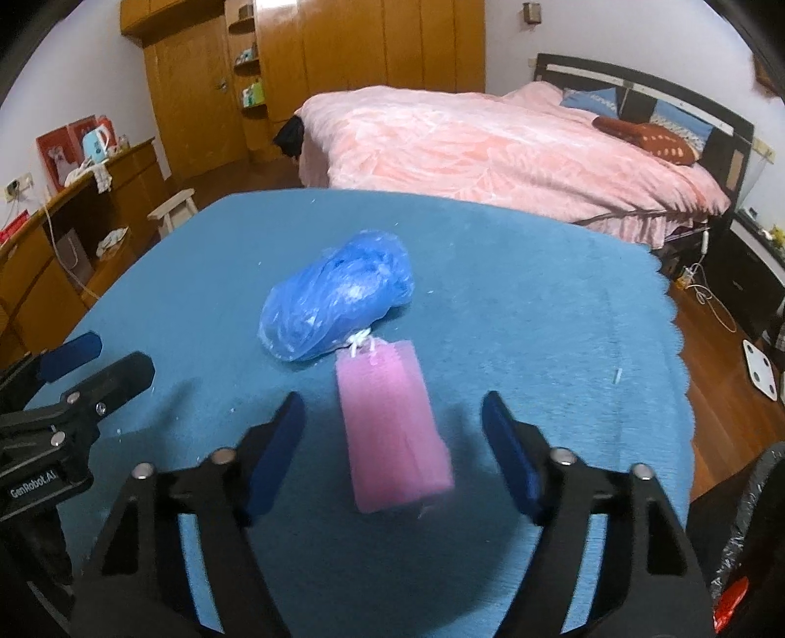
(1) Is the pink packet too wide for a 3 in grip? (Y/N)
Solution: N
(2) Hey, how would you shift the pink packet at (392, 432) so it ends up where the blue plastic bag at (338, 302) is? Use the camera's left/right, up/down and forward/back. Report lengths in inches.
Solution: Left: 1.1 in, then up: 2.2 in, then forward: 1.2 in
